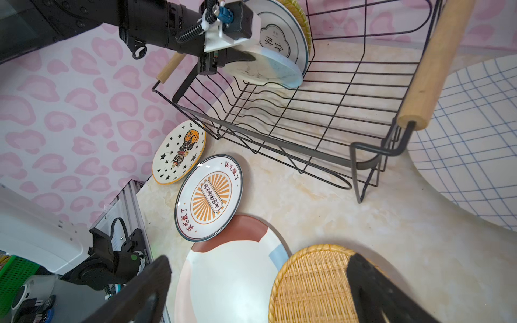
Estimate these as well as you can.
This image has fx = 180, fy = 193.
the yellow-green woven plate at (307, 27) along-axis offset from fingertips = 38.4 centimeters
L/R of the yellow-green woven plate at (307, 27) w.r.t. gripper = right
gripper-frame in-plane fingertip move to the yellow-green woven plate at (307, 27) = right by 10.8 centimeters, then up by 15.1 centimeters
